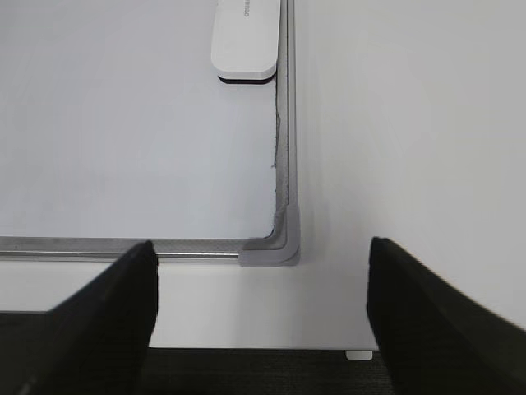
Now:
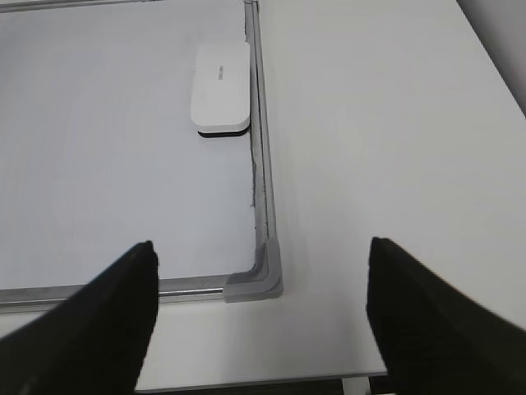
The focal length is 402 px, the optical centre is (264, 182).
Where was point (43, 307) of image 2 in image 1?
[53, 259]
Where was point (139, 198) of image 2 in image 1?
[153, 148]
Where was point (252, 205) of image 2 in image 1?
[273, 165]
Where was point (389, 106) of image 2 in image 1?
[434, 59]
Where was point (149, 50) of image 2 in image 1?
out of view
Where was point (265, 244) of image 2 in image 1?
[284, 210]
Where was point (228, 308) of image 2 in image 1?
[243, 272]
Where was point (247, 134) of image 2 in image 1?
[272, 82]
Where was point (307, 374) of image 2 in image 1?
[320, 346]
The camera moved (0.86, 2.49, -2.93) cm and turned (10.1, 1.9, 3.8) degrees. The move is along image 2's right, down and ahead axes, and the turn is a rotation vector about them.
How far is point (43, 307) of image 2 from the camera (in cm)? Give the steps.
Match in image 1: (53, 259)
Lens distortion: small
Without the rotation = (53, 259) rotated by (-10.1, -1.9, -3.8) degrees = (32, 354)
Shift in y = 354 − 307 = 47 px
Pixels from centre = 354 − 182 = 172 px
Depth = (focal length × move down − pixels from centre × move ahead) / shift = (402 × 2.49 − 172 × (-2.93)) / 47 = (1000.98 − (-503.96)) / 47 = 1504.94 / 47 = 32.0 cm
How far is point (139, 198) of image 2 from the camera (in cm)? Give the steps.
Match in image 1: (153, 148)
Lens distortion: small
Without the rotation = (153, 148) rotated by (-10.1, -1.9, -3.8) degrees = (139, 227)
Shift in y = 227 − 198 = 29 px
Pixels from centre = 227 − 182 = 45 px
Depth = (focal length × move down − pixels from centre × move ahead) / shift = (402 × 2.49 − 45 × (-2.93)) / 29 = (1000.98 − (-131.85)) / 29 = 1132.83 / 29 = 39.1 cm
